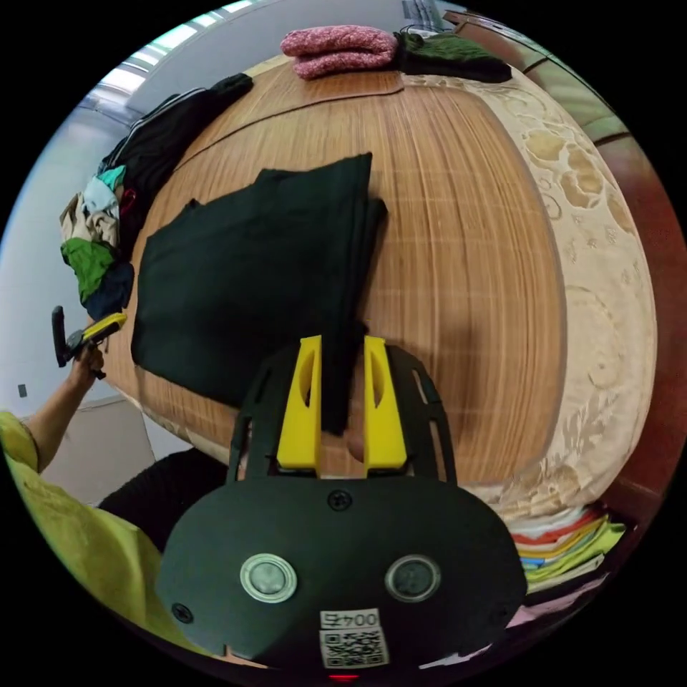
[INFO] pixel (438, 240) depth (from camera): 8 in
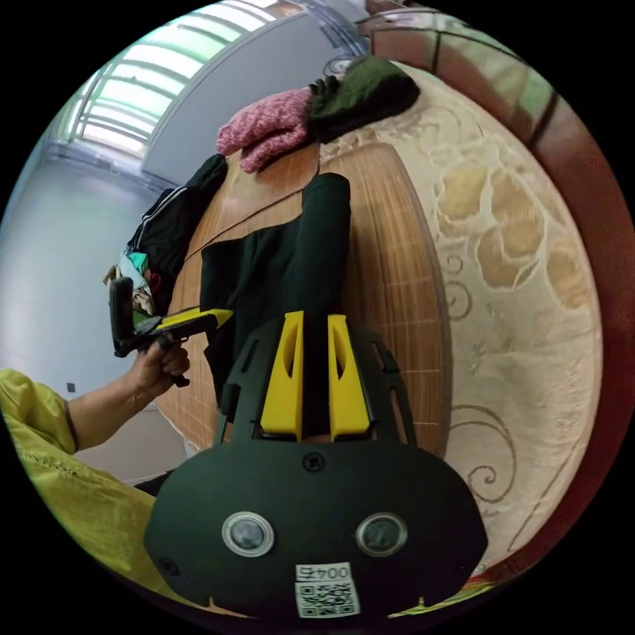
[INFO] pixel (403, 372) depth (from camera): 8 in
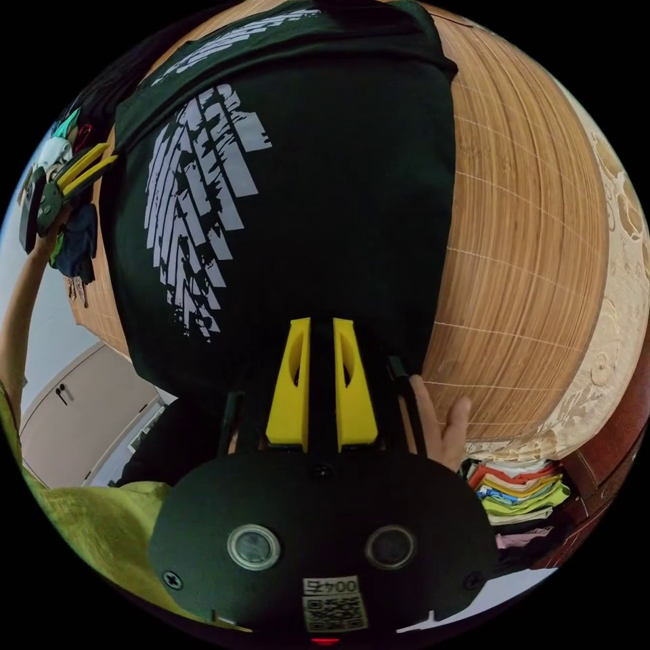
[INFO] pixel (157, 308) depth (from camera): 8 in
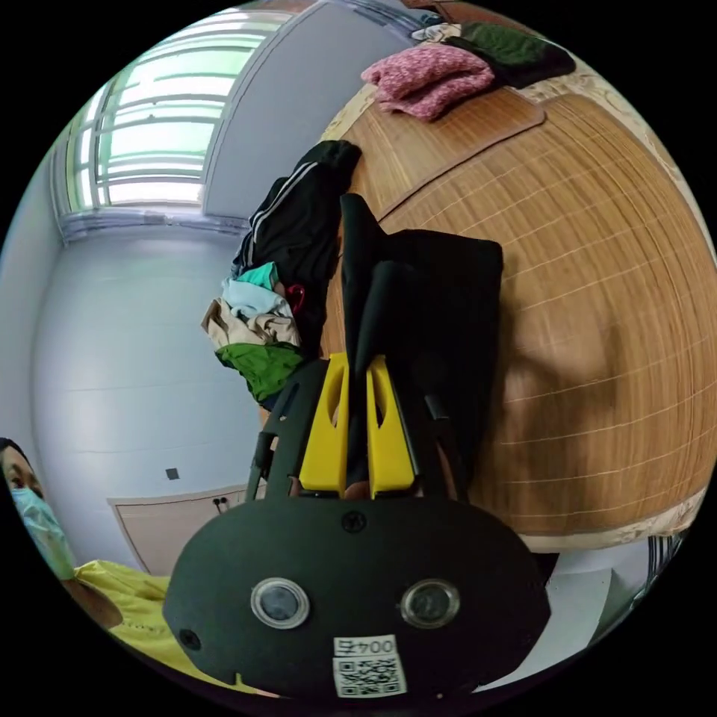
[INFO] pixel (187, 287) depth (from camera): 61 in
